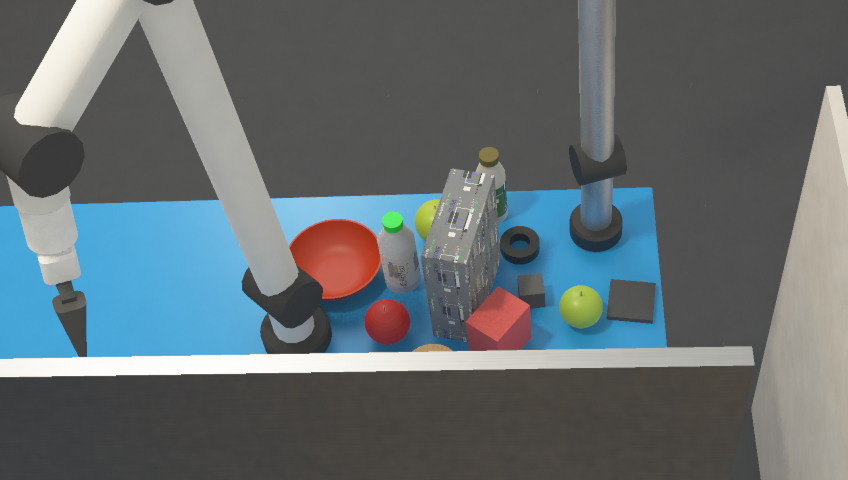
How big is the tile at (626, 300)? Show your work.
Real size: about 6.6 cm
Endpoints: (608, 299), (653, 303)
Apparent size = sqrt((653 - 608)^2 + (303 - 299)^2) = 45 px
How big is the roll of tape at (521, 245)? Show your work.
Real size: about 6.0 cm
Endpoints: (500, 245), (539, 245)
Apparent size = 539 - 500 = 39 px
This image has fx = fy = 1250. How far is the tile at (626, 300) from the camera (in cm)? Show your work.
Distance from the camera = focal length * real size / apparent size = 1250 * 6.6 / 45 = 183.3 cm
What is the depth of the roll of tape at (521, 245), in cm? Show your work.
Distance from the camera = focal length * real size / apparent size = 1250 * 6.0 / 39 = 192.3 cm
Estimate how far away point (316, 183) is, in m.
3.053
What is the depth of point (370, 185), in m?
3.033
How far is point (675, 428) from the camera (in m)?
1.207
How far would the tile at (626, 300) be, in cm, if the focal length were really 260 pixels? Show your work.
Distance from the camera = focal length * real size / apparent size = 260 * 6.6 / 45 = 38.1 cm
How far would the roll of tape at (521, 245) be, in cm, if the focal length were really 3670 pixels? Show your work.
Distance from the camera = focal length * real size / apparent size = 3670 * 6.0 / 39 = 564.6 cm
